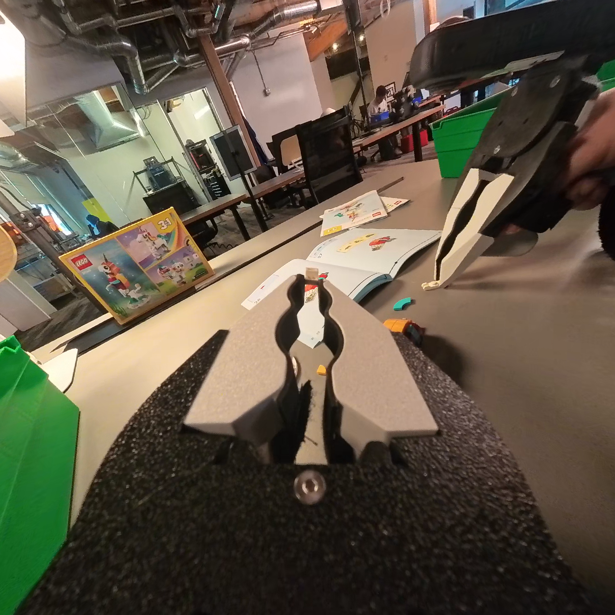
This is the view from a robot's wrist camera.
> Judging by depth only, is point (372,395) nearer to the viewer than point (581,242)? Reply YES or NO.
YES
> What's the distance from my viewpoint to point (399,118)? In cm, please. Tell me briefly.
Looks like 301.5 cm.
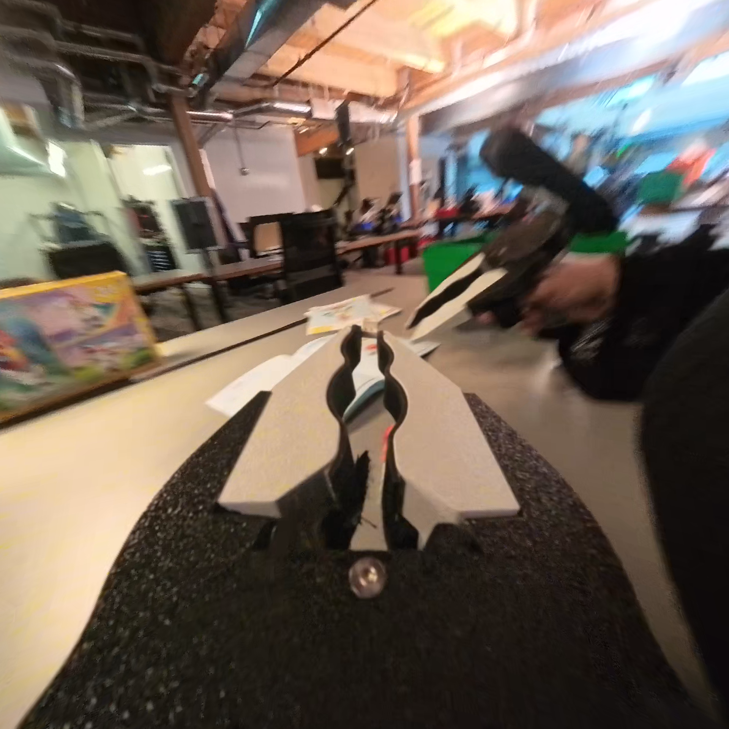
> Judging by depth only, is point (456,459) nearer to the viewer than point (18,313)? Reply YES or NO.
YES
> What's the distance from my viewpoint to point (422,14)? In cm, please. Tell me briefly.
Looks like 439.5 cm.
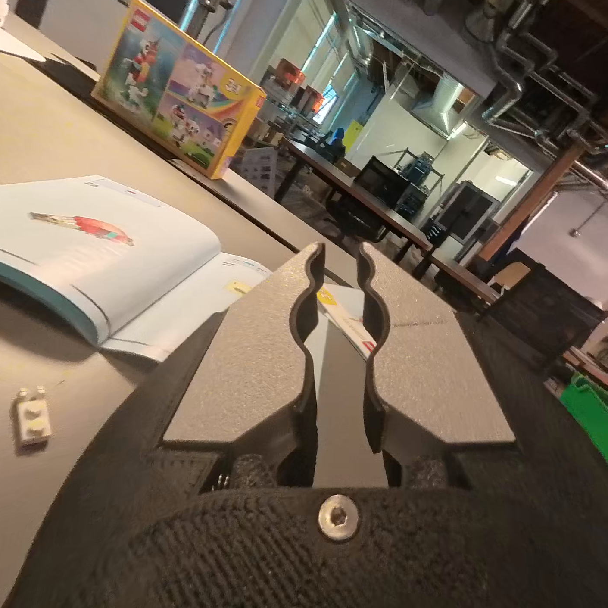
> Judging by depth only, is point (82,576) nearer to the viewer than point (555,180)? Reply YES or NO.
YES
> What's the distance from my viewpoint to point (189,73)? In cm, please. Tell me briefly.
Looks like 45.8 cm.
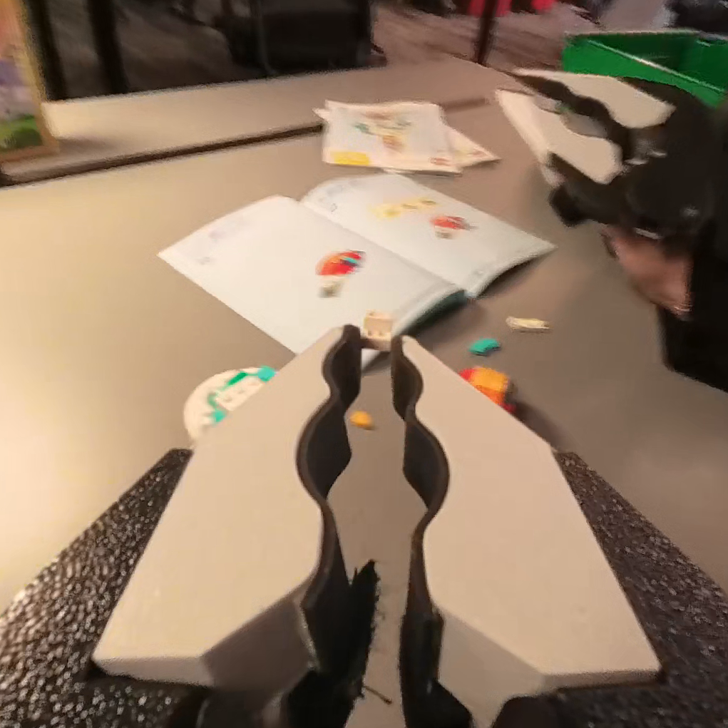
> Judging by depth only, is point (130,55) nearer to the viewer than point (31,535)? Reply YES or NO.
NO
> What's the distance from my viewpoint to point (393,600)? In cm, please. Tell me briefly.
Looks like 22.3 cm.
